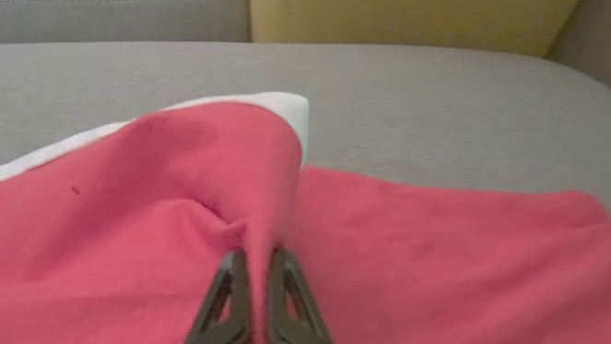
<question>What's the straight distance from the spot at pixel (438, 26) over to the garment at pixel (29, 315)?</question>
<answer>417 mm</answer>
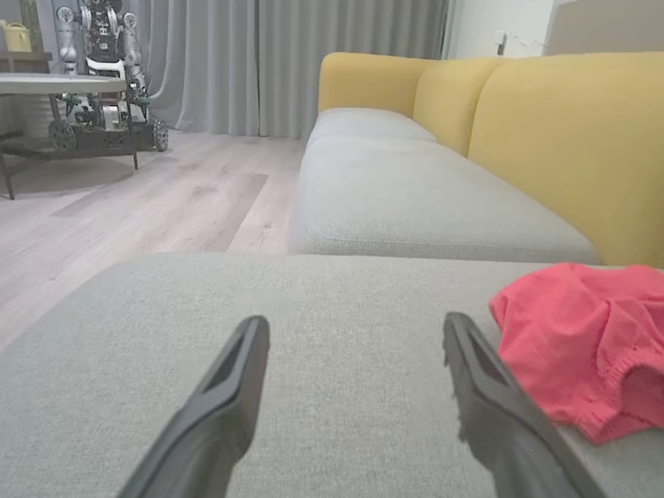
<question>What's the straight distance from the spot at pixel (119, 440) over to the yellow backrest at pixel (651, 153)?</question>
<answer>876 mm</answer>
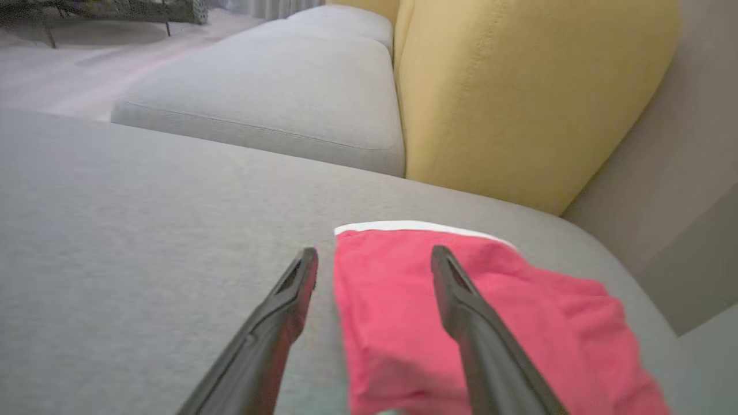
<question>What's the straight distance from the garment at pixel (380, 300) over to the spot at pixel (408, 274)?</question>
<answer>30 mm</answer>
